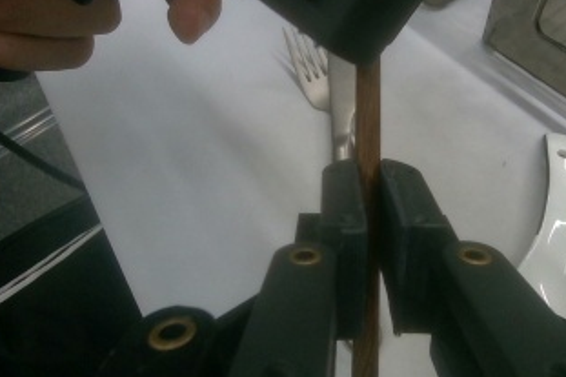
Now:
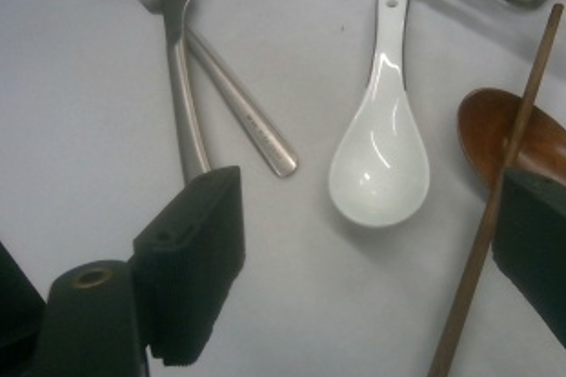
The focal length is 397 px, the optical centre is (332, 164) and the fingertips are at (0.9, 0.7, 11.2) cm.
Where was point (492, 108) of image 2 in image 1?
out of view
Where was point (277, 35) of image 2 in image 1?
[437, 157]
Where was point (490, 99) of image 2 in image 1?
out of view
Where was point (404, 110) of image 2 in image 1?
out of view
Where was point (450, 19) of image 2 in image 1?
out of view
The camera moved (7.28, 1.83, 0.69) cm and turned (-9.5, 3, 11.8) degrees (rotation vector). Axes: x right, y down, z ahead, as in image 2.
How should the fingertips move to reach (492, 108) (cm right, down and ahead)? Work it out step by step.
In image 1: out of view, so can't triangulate
Depth by eye ≈ 17.1 cm
Right of the camera = (x − centre x) × depth / focal length = (492 − 332) × 17.1 / 397 = 6.9 cm
Down from the camera = (y − centre y) × depth / focal length = (108 − 164) × 17.1 / 397 = -2.4 cm
From the fingertips = (right, down, depth) − fingertips = (6.9, -2.4, 17.1) − (0.9, 0.7, 11.2) = (6.0, -3.1, 5.9) cm
Between the fingers? no
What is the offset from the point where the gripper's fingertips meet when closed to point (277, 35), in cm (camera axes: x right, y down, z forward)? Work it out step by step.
In image 1: (437, 157)
Lens distortion: small
Without the rotation = (437, 157) rotated by (9.5, -3, -11.8) degrees = (407, 72)
Disparity in x = 407 − 277 = 130 px
Pixels from centre = 407 − 332 = 75 px
Depth = (focal length × move right − pixels from centre × move ahead) / disparity = (397 × 7.28 − 75 × 0.69) / 130 = (2890.16 − 51.75) / 130 = 2838.41 / 130 = 21.8 cm
Right of the camera = (x − centre x) × depth / focal length = (277 − 332) × 21.8 / 397 = -3.0 cm
Down from the camera = (y − centre y) × depth / focal length = (35 − 164) × 21.8 / 397 = -7.1 cm
From the fingertips = (right, down, depth) − fingertips = (-3.0, -7.1, 21.8) − (0.9, 0.7, 11.2) = (-3.9, -7.8, 10.6) cm
Between the fingers? no
